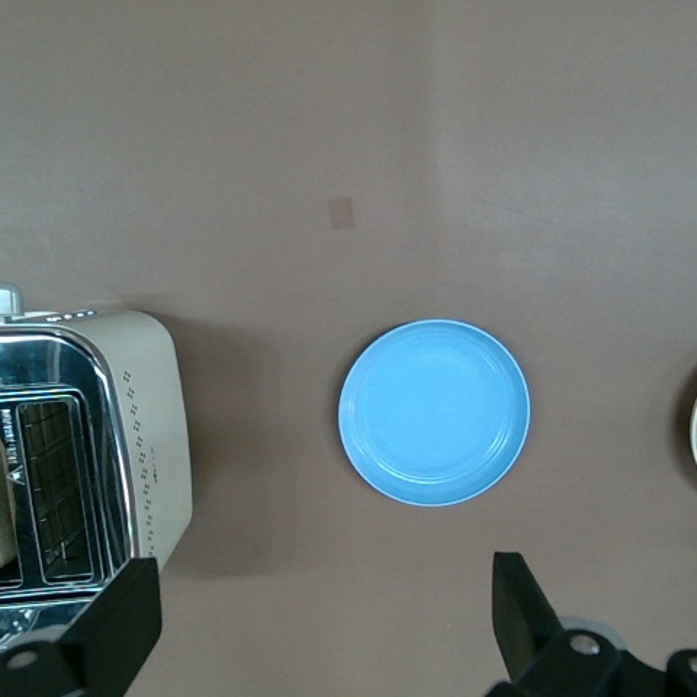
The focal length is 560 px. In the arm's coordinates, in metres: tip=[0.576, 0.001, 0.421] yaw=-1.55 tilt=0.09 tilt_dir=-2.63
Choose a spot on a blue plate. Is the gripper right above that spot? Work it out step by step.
Blue plate: pixel (434, 405)
Going straight down, the gripper lands at: (339, 347)
Offset right in the picture ≈ 0.099 m
Offset up in the picture ≈ -0.063 m
Picture right, in the arm's axes = (cos(yaw), sin(yaw)) = (cos(-1.55), sin(-1.55)) = (0.021, -1.000)
Picture up, in the arm's axes = (-sin(yaw), cos(yaw)) = (1.000, 0.021)
Move = offset right · picture right + offset up · picture up = 0.099 · (0.021, -1.000) + (-0.063) · (1.000, 0.021) = (-0.061, -0.100) m
Goal = tip + move = (0.576, 0.001) + (-0.061, -0.100) = (0.515, -0.099) m
Distance to move = √((-0.061)² + (-0.100)²) = 0.117 m
Lined up (within 0.02 m)? 0.117 ≥ 0.02, so no
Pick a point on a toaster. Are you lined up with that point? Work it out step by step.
Toaster: pixel (76, 388)
Going straight down, the gripper lands at: (339, 347)
Offset right in the picture ≈ -0.186 m
Offset up in the picture ≈ 0.004 m
Picture right, in the arm's axes = (cos(yaw), sin(yaw)) = (cos(-1.55), sin(-1.55)) = (0.021, -1.000)
Picture up, in the arm's axes = (-sin(yaw), cos(yaw)) = (1.000, 0.021)
Move = offset right · picture right + offset up · picture up = -0.186 · (0.021, -1.000) + 0.004 · (1.000, 0.021) = (0.000, 0.186) m
Goal = tip + move = (0.576, 0.001) + (0.000, 0.186) = (0.576, 0.187) m
Distance to move = √(0.000² + 0.186²) = 0.186 m
Lined up (within 0.02 m)? 0.186 ≥ 0.02, so no
